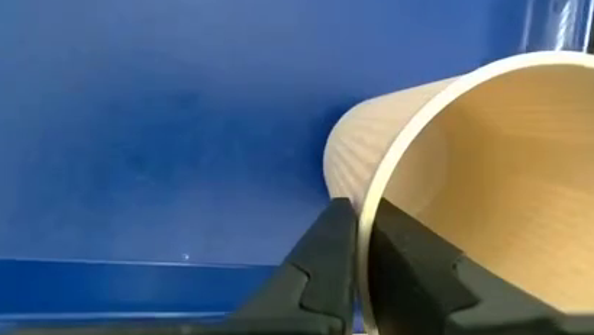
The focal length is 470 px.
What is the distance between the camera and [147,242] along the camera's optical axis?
0.600ft

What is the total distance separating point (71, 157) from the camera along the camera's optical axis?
0.171 metres

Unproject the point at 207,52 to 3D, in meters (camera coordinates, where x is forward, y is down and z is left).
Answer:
(0.178, -0.044, 0.034)

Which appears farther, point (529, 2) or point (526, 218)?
point (529, 2)

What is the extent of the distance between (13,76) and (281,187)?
104 mm

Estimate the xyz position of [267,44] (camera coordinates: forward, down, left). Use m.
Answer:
(0.184, -0.049, 0.012)

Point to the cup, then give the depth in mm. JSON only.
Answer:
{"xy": [535, 211], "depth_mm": 136}

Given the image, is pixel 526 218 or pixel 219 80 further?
pixel 219 80

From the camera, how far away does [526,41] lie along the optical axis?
0.217 m

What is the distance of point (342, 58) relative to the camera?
194mm

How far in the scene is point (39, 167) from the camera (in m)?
0.168

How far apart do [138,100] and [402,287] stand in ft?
0.427

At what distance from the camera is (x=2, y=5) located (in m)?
0.157

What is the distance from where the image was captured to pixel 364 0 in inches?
7.59

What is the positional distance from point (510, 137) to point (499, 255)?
0.036 meters

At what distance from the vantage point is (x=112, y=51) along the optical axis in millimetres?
169

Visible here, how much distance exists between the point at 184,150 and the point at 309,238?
0.357 ft

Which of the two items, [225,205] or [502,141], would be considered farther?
[225,205]
